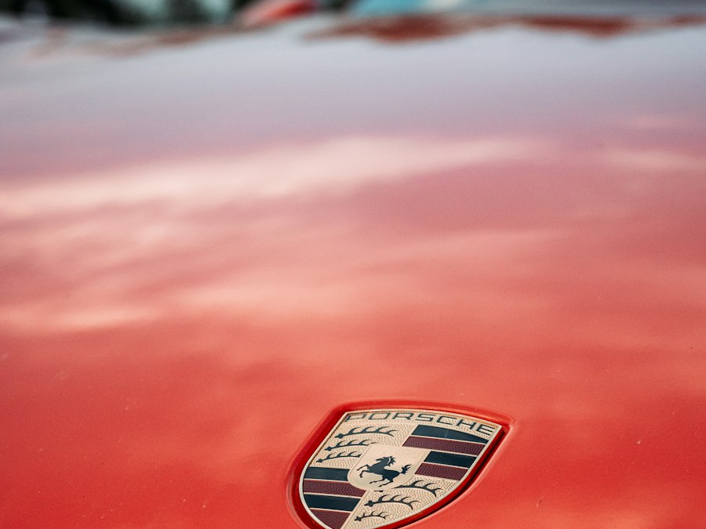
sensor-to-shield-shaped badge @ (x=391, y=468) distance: 42.5 cm
